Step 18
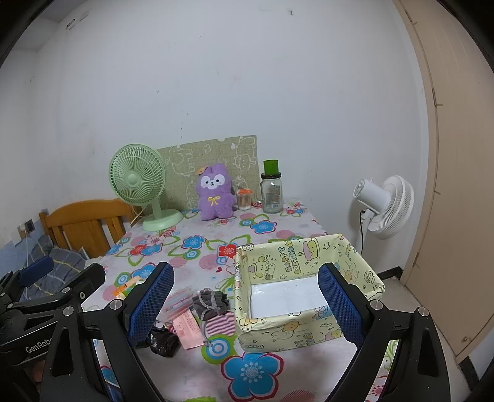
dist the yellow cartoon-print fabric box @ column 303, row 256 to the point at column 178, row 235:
0.43 meters
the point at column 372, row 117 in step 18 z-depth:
0.68 meters
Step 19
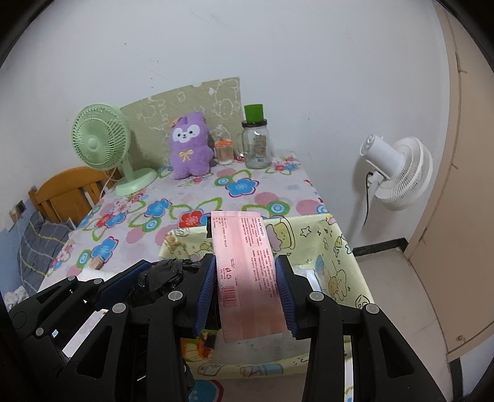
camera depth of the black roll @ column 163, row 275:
0.11 meters
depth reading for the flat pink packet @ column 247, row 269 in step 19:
0.12 meters
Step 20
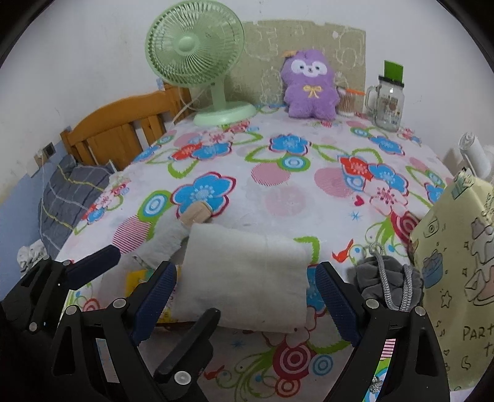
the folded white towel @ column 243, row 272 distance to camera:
0.12 meters
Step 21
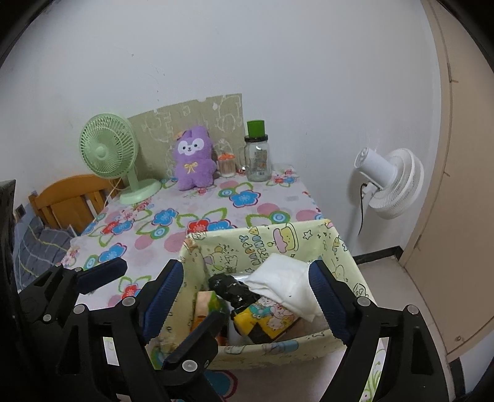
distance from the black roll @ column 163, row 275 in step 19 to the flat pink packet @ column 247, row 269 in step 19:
0.06 meters
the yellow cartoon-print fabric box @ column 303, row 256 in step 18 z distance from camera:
0.33 meters
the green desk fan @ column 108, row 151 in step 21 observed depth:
0.43 meters
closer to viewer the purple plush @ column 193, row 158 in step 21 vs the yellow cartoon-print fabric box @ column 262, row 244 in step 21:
The yellow cartoon-print fabric box
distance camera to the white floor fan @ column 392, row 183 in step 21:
0.52 meters
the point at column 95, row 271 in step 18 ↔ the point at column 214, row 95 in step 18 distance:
0.74 meters
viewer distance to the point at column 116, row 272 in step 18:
0.42 meters
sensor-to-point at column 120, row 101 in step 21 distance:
0.53 meters
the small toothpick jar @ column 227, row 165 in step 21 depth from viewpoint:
0.62 meters
